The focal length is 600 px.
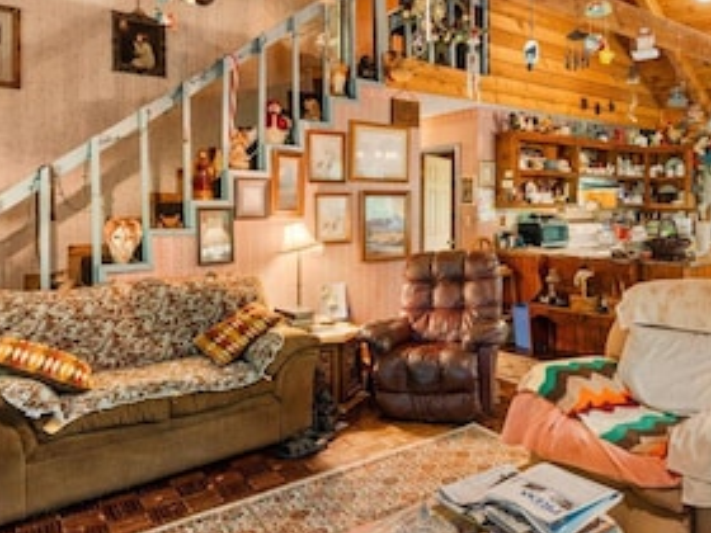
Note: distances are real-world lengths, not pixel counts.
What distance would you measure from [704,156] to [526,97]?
2902 millimetres

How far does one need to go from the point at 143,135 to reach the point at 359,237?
1.89m

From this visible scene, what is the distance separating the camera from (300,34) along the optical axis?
4.91 meters

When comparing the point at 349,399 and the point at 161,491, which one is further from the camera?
the point at 349,399

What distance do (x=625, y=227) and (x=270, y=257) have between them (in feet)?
13.9

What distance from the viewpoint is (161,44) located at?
200 inches

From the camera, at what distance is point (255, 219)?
179 inches

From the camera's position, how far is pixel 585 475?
2.33 metres

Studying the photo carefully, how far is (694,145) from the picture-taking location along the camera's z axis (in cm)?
688

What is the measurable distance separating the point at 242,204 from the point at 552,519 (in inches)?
130

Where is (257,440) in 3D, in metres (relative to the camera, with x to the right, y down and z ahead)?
(-0.48, 0.93, 3.51)

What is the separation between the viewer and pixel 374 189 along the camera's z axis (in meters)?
5.05

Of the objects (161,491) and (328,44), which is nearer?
(161,491)

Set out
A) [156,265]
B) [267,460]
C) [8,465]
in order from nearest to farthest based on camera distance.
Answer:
[8,465] → [267,460] → [156,265]

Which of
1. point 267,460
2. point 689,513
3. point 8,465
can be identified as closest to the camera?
point 689,513

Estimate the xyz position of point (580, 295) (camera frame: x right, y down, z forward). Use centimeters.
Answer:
(206, 24, 512)

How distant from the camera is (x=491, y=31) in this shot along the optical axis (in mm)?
5604

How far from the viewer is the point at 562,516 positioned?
1.56m

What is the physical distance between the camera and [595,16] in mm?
3611

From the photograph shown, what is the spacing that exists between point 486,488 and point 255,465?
1983mm

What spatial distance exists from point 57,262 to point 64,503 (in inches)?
87.8

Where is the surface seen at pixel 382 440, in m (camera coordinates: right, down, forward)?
(0.21, 1.03, 3.72)
